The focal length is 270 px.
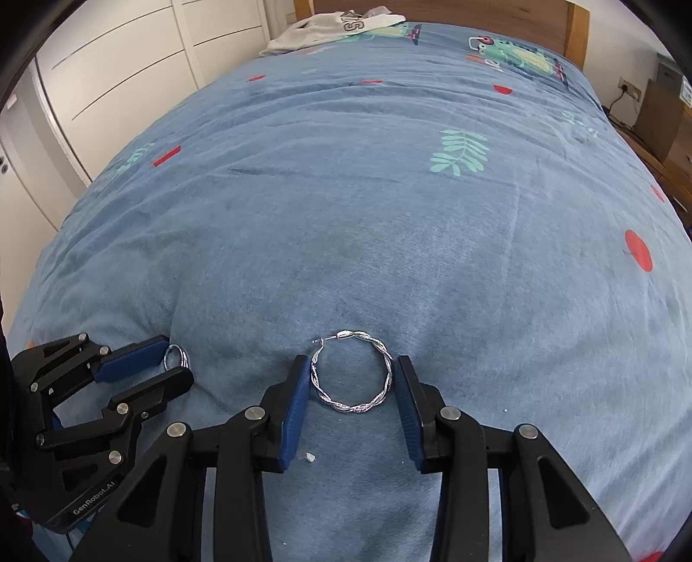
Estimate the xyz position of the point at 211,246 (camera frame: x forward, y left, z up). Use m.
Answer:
(0.159, 0.094, 0.032)

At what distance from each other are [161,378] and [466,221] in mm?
199

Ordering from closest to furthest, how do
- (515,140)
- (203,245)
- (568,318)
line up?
(568,318), (203,245), (515,140)

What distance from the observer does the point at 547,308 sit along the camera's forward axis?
12.0 centimetres

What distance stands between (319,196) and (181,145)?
0.897ft

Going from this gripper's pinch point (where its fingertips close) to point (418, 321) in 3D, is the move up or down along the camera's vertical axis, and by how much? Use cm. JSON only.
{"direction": "up", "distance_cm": 2.4}

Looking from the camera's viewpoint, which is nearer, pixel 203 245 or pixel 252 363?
pixel 252 363

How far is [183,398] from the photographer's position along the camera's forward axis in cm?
11.2

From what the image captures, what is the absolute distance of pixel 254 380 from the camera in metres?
0.12

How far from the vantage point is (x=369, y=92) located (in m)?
0.28

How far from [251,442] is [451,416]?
0.06 metres

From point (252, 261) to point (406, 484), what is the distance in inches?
5.50

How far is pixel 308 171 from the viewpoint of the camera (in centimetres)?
18.9

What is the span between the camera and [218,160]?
219 mm

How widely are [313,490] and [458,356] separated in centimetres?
8.7

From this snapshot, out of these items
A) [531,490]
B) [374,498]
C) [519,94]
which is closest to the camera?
[531,490]

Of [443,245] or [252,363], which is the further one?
[443,245]

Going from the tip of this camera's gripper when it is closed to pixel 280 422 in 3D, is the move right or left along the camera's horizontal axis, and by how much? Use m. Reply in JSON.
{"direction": "left", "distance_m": 0.024}

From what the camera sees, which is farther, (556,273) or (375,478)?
(556,273)

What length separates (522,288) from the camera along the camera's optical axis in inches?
5.03

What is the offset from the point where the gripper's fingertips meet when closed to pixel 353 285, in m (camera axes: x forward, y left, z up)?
(0.006, 0.001, 0.041)

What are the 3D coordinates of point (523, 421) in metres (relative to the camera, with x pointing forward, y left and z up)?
(0.094, -0.078, -0.058)

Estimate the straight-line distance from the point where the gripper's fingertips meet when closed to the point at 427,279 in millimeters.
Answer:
59

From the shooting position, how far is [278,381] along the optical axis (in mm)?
114

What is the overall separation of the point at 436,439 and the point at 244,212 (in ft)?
0.58

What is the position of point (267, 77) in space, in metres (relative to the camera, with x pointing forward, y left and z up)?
(0.431, 0.190, 0.491)

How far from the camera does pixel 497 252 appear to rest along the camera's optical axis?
0.14 metres
